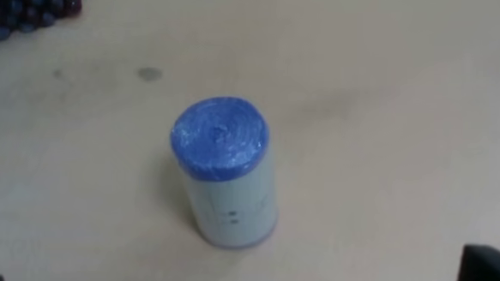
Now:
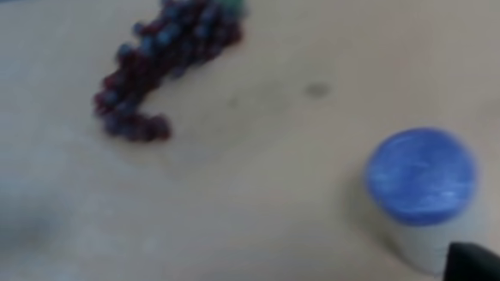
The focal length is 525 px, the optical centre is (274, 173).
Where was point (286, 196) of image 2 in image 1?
[97, 166]
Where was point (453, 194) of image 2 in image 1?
[244, 154]
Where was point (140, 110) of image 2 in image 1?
out of view
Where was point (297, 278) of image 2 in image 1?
[92, 244]
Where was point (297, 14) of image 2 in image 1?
[140, 3]
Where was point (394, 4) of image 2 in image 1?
[232, 13]
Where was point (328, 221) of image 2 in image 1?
[136, 193]
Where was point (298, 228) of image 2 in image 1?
[103, 196]
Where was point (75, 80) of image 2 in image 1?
out of view
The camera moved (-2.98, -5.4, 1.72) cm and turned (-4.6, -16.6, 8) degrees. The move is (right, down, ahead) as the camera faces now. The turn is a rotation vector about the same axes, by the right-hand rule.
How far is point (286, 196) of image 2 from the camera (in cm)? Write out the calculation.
Match in image 1: (97, 166)
Lens distortion: small
Without the rotation = (97, 166) rotated by (4.6, 16.6, -8) degrees = (253, 138)
Parallax in y = 138 - 196 = -58 px
Pixels from centre = 138 - 173 = -35 px
Depth = (focal length * move down - pixels from centre * move ahead) / parallax = (525 * (-5.4) - (-35) * 1.72) / (-58) = (-2835 - (-60.2)) / (-58) = -2774.8 / (-58) = 47.8 cm
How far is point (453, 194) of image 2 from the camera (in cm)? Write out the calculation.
Match in image 1: (244, 154)
Lens distortion: small
Without the rotation = (244, 154) rotated by (4.6, 16.6, -8) degrees = (393, 104)
Parallax in y = 104 - 194 = -90 px
Pixels from centre = 104 - 173 = -69 px
Depth = (focal length * move down - pixels from centre * move ahead) / parallax = (525 * (-5.4) - (-69) * 1.72) / (-90) = (-2835 - (-118.68)) / (-90) = -2716.32 / (-90) = 30.2 cm
